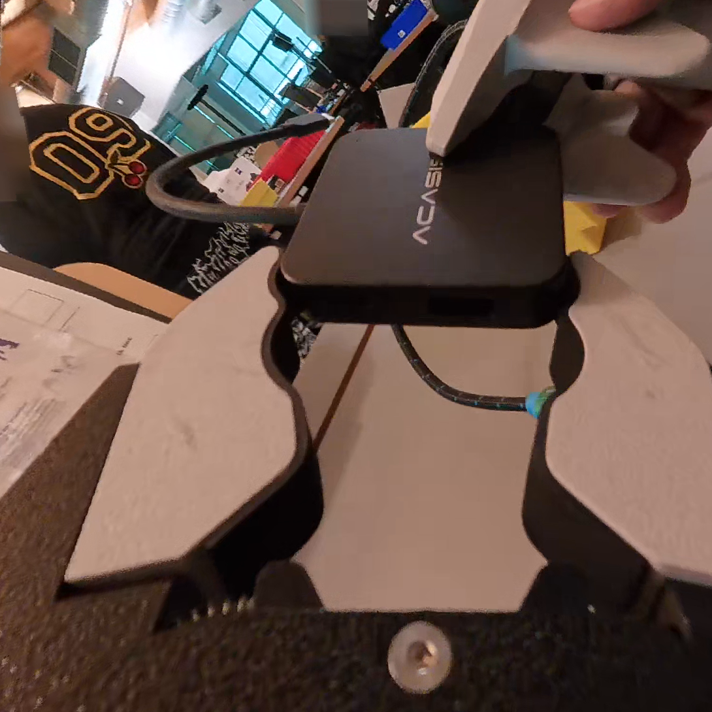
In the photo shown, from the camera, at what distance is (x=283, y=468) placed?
0.247 ft

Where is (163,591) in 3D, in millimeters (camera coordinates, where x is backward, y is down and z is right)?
(-65, 25, -20)

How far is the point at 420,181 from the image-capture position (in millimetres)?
129

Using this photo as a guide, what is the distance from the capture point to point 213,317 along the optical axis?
104 millimetres

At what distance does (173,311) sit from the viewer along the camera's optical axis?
20.21 inches

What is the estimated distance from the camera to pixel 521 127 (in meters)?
0.13

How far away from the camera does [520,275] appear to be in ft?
0.34

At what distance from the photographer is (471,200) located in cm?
12.2

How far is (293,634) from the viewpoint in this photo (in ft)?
0.18

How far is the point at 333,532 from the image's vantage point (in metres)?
0.43
